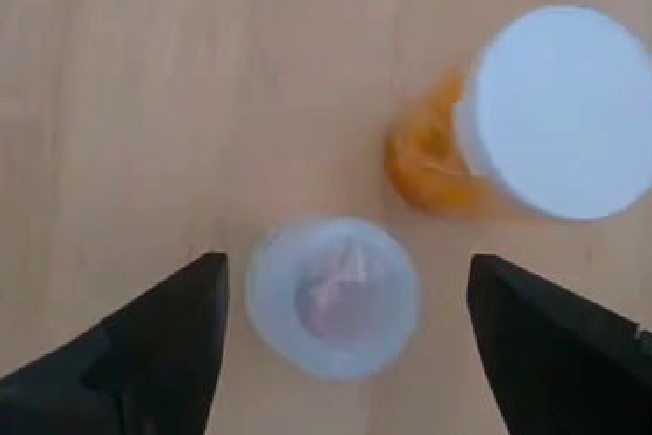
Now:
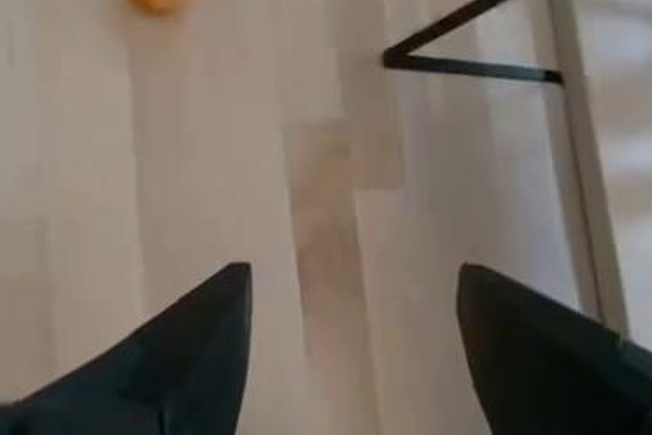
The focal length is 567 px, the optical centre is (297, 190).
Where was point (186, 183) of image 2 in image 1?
out of view
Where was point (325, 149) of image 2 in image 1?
out of view
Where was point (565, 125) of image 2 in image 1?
out of view
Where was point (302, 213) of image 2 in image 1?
out of view
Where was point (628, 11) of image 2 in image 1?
out of view
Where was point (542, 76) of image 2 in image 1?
out of view
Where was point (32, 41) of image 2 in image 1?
hidden
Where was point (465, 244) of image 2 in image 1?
out of view
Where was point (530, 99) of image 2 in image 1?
out of view
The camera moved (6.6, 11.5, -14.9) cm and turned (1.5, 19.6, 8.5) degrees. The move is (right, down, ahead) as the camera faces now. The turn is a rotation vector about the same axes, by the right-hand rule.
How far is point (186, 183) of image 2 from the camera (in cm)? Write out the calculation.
In image 1: out of view, so can't triangulate
Estimated depth ≈ 32.5 cm
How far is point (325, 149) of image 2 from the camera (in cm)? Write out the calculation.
In image 1: out of view, so can't triangulate
Estimated depth ≈ 37.3 cm
